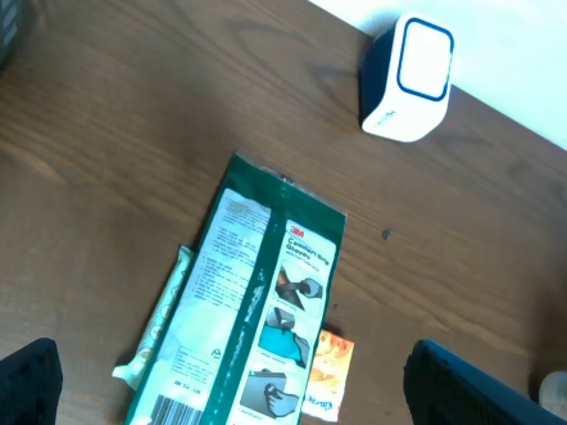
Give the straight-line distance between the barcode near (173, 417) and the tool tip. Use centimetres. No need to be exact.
25 cm
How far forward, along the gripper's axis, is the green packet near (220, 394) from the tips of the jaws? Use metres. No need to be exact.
0.16 m
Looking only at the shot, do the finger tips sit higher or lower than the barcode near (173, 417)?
higher
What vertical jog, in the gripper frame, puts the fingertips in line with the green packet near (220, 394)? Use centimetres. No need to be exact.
20 cm down
